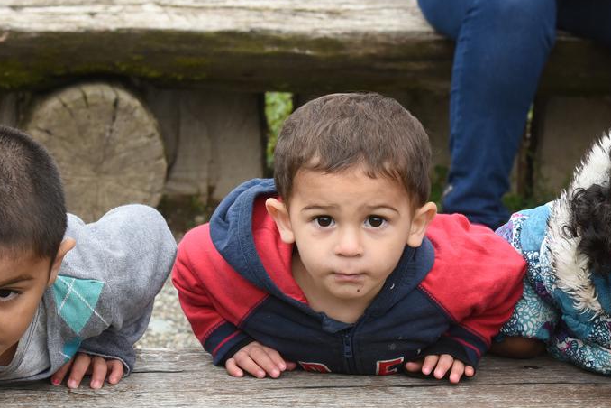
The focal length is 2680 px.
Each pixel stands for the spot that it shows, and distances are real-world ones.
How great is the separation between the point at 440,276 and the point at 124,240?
24.5 inches

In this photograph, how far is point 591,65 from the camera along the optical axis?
9.45 metres

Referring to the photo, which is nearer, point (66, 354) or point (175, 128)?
point (66, 354)

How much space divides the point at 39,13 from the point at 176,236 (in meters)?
1.32

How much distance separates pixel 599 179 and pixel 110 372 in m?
1.01

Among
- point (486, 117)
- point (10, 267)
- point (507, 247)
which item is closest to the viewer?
point (10, 267)

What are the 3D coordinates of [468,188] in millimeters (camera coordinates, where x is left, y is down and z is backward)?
(-490, -47, -8070)

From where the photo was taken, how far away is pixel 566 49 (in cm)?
935

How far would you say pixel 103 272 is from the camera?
5046 mm

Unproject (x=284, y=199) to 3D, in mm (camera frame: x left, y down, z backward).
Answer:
(40, -8, -5020)

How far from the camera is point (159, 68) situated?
9495 millimetres

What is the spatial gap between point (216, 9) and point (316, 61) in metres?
0.41

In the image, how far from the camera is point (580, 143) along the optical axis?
10.6 meters

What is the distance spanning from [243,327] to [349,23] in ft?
14.2

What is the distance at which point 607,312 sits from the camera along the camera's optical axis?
17.1 ft

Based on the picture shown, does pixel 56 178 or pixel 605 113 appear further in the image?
pixel 605 113

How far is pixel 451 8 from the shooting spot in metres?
8.58

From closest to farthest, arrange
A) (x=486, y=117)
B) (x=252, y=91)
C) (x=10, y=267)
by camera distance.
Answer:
(x=10, y=267)
(x=486, y=117)
(x=252, y=91)

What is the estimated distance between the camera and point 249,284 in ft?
17.1

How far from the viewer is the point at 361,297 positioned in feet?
17.0

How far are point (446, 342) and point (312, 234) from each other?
0.55 metres

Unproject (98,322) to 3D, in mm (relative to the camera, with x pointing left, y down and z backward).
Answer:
(386, 221, -4995)
